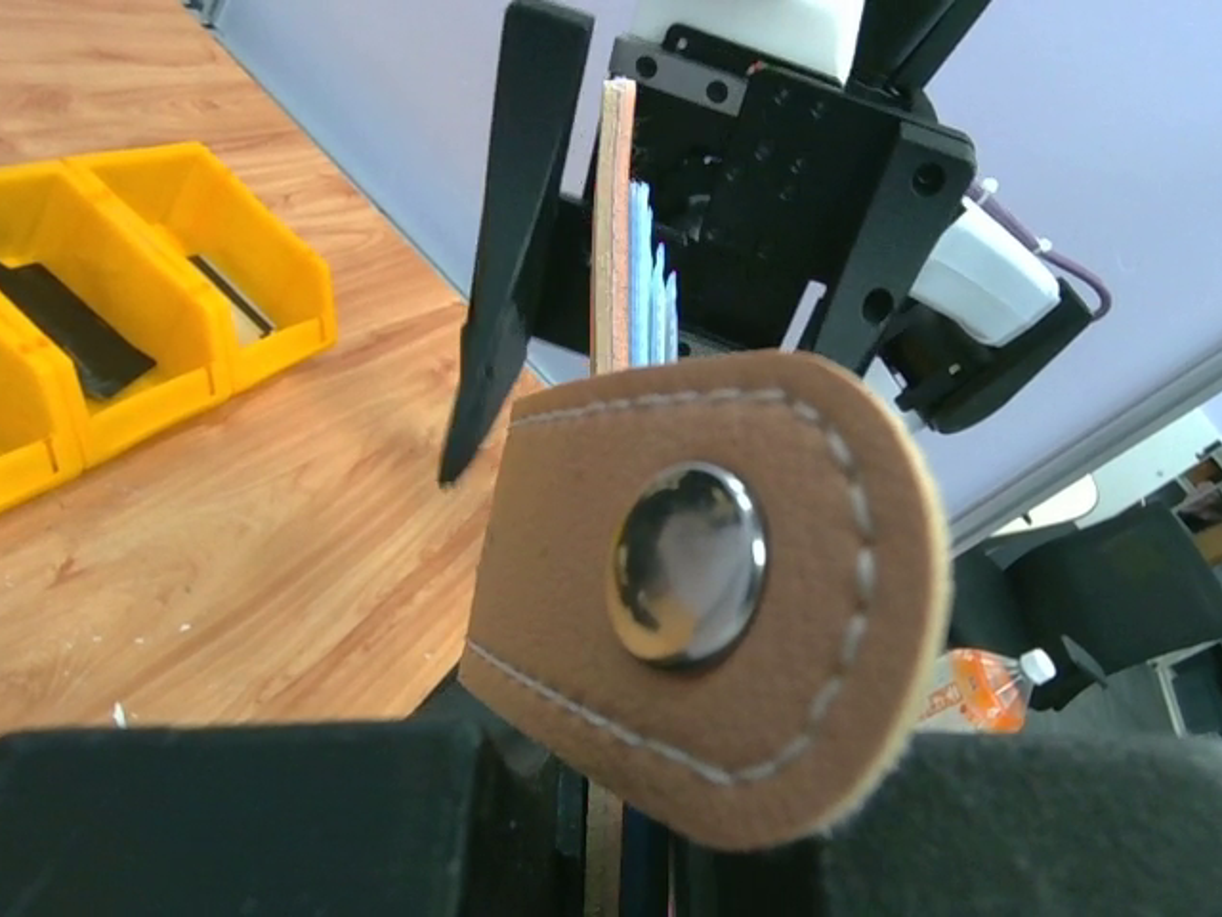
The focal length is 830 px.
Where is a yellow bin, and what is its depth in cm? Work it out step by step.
Position in the image: (203, 218)
Edges: (149, 149), (304, 358)
Size in pixels = √((304 - 149)² + (358 - 149)²) = 260 px
Real size ≈ 18.5 cm
Distance = focal length · real size / size in pixels = 830 · 18.5 / 260 = 59.1 cm
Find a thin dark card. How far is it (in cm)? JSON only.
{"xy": [107, 362], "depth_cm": 55.5}
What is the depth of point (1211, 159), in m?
0.687
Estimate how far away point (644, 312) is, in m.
0.108
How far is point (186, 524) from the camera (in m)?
0.535
